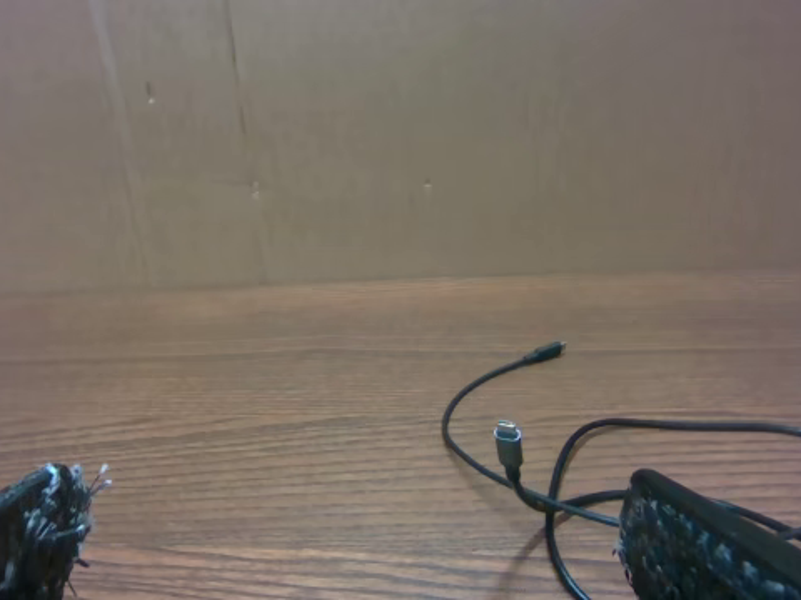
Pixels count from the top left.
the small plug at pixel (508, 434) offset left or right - Right by 2.6 inches
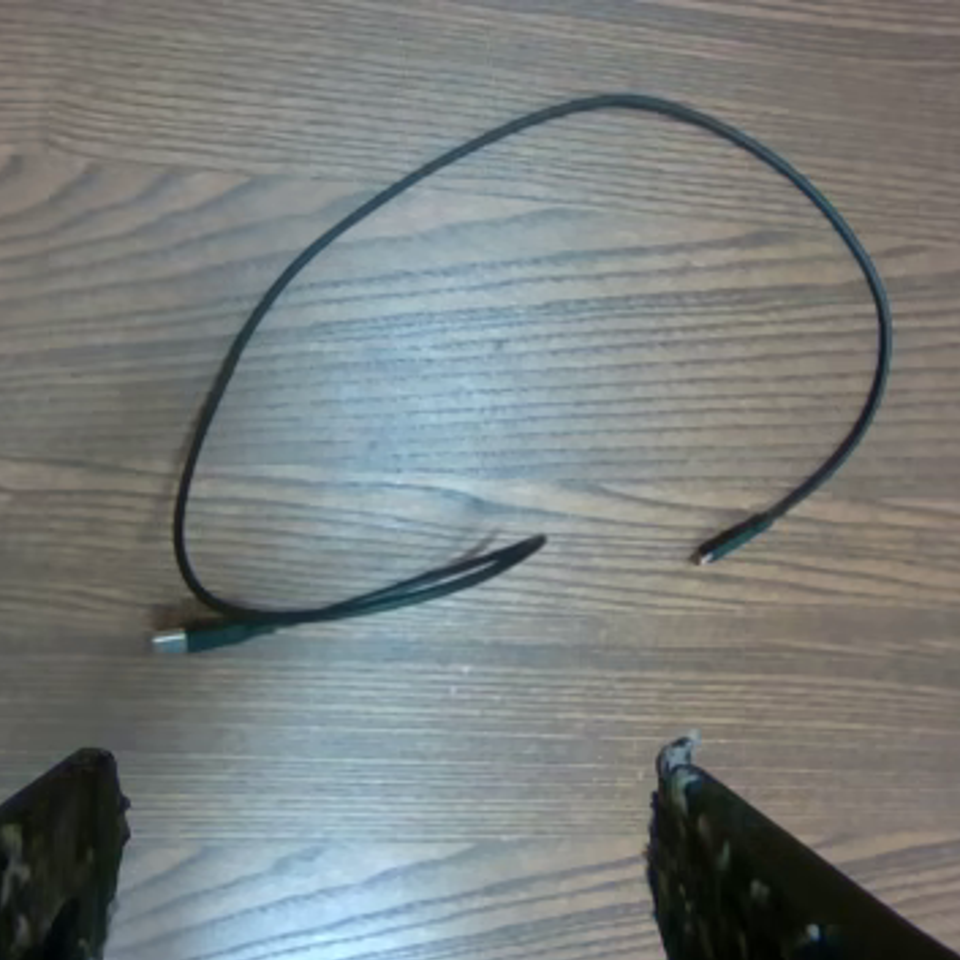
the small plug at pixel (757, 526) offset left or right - Right by 6.5 inches
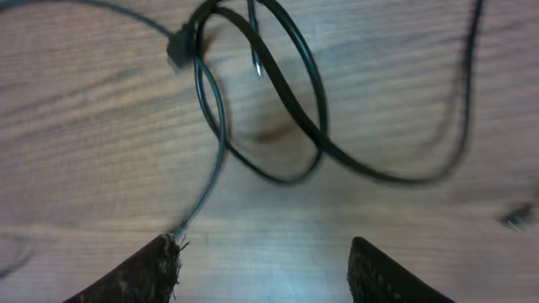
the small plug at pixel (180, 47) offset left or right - Left by 2.5 inches
